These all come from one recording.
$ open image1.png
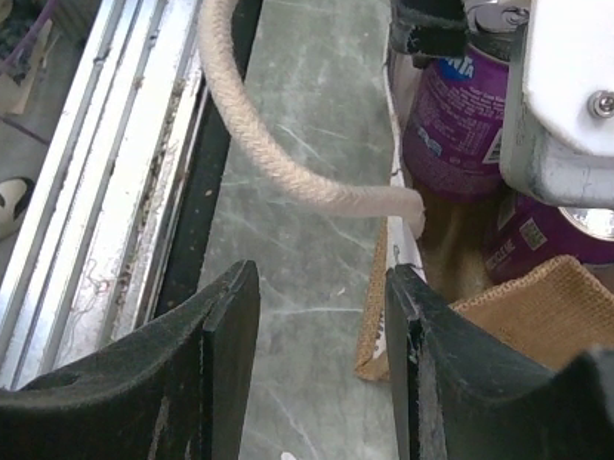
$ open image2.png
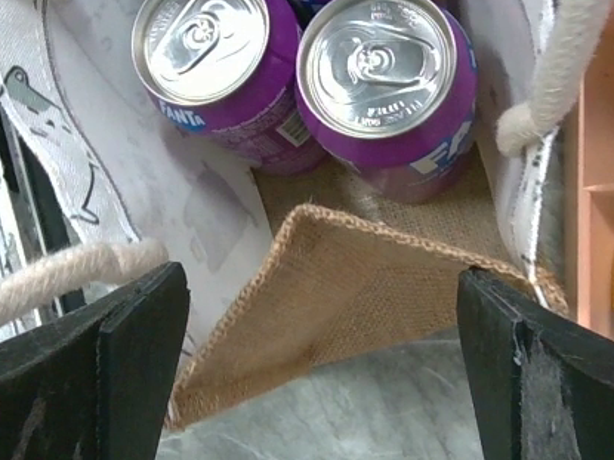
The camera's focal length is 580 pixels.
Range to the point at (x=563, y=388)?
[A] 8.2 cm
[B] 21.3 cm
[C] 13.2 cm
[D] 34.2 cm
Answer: [A] 8.2 cm
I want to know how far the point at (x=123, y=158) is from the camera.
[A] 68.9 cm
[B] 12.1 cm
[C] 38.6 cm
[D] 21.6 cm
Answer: [D] 21.6 cm
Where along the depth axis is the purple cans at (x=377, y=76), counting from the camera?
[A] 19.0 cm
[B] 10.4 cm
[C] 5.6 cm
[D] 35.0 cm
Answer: [A] 19.0 cm
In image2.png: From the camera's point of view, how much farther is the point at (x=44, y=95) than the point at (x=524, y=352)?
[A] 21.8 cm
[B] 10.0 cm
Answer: [B] 10.0 cm
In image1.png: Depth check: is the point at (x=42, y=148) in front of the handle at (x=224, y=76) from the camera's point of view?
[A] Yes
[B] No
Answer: [B] No
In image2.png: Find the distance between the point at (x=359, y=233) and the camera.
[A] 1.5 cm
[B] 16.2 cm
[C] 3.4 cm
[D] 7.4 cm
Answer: [B] 16.2 cm
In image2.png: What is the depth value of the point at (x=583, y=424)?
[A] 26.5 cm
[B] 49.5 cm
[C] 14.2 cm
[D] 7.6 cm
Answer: [D] 7.6 cm
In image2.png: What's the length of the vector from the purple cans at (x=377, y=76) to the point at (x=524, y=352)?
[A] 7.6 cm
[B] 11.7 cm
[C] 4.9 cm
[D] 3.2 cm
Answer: [B] 11.7 cm
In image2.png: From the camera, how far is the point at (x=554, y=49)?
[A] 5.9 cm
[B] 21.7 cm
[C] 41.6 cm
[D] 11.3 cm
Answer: [D] 11.3 cm
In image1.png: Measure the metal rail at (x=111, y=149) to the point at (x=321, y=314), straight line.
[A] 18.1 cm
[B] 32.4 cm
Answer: [A] 18.1 cm
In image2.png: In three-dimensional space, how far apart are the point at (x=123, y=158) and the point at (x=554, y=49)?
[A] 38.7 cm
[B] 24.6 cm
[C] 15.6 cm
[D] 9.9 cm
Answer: [C] 15.6 cm
